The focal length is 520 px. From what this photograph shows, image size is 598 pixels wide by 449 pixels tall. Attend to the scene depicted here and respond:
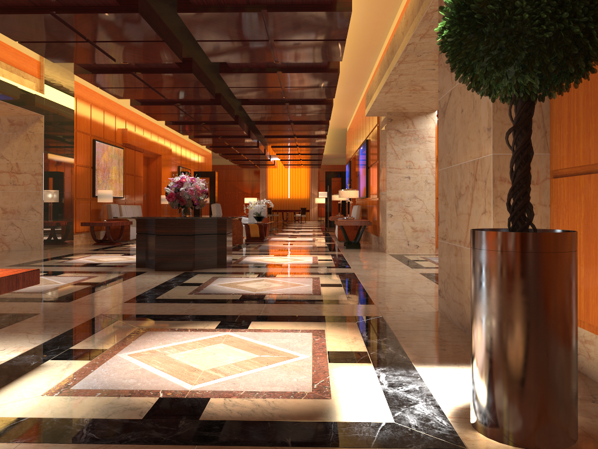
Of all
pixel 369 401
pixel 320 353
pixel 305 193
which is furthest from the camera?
pixel 305 193

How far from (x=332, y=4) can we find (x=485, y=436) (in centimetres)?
551

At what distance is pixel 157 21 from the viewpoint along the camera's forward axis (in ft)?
23.6

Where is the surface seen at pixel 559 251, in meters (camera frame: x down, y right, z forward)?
(0.17, 0.95, 1.88)

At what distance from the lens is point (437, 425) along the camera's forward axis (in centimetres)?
208

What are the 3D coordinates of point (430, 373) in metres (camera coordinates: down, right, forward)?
(0.90, 0.69, 2.73)

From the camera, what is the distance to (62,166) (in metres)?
11.3

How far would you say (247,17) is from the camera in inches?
259

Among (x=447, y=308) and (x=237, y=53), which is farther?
(x=237, y=53)

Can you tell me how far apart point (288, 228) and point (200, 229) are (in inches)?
581

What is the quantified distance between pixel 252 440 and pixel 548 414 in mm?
1083

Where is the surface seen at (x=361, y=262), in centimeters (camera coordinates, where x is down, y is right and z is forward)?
(94, 99, 823)

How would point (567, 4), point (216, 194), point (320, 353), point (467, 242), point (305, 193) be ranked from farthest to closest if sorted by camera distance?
point (305, 193)
point (216, 194)
point (467, 242)
point (320, 353)
point (567, 4)

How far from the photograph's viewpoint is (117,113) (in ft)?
48.3

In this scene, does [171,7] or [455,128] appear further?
[171,7]

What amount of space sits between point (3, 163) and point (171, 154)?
9.86 m

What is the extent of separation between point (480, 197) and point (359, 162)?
11.5m

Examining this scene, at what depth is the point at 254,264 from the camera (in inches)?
313

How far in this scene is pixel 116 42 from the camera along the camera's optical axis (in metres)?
7.56

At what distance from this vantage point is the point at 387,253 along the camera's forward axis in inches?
391

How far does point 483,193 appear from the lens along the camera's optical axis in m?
3.25

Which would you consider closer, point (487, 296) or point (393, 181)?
point (487, 296)

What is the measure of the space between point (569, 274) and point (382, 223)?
345 inches
